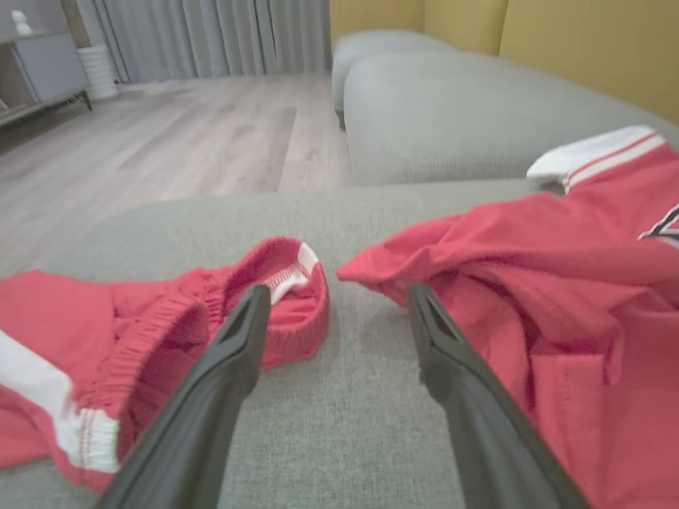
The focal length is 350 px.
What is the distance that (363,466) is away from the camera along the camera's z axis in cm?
13.6

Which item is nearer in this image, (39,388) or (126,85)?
(39,388)

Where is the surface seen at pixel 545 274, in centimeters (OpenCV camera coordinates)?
(9.2, 0.9, 15.2)

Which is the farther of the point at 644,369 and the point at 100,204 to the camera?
the point at 100,204

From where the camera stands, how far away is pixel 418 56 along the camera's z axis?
45.96 inches

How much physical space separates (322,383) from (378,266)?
65 mm

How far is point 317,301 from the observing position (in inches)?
7.82

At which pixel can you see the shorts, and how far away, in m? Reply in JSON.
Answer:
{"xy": [49, 303], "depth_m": 0.202}

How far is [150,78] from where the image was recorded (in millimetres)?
3284

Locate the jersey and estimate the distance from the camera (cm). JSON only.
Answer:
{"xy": [594, 283], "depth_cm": 15.1}

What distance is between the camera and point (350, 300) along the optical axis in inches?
8.32

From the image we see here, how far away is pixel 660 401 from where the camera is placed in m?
0.140

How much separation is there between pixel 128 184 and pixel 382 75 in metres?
1.035

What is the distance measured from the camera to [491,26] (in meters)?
1.399

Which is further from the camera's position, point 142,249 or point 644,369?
point 142,249

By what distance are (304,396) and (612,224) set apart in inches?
9.94

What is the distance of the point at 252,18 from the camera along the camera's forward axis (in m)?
3.081

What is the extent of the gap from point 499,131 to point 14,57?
251.4 cm

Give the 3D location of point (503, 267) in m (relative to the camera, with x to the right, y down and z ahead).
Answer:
(0.074, 0.006, 0.156)
